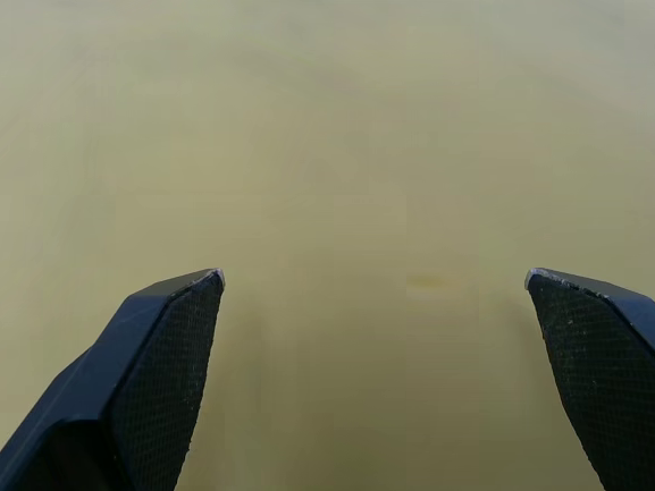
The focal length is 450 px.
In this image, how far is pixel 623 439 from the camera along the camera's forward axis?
68 mm

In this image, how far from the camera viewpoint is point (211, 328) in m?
0.095

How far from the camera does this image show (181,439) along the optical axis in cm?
7.6

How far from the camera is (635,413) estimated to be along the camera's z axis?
0.066m

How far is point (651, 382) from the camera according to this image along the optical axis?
0.207 feet

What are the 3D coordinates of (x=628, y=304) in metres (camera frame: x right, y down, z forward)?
(0.050, 0.010, 0.073)

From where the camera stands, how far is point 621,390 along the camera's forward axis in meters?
0.069

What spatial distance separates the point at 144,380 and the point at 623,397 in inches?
2.86

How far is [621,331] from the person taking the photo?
2.74 inches

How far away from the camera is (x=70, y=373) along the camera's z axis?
60 mm

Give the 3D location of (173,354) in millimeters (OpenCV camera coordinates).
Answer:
(-25, 18, 73)

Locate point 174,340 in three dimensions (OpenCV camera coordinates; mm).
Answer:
(-25, 16, 74)

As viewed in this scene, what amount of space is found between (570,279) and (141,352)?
80 millimetres

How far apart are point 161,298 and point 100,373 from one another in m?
0.016

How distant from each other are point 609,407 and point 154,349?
0.239 ft

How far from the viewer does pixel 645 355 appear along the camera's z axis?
65mm

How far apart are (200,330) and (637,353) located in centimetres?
7.5
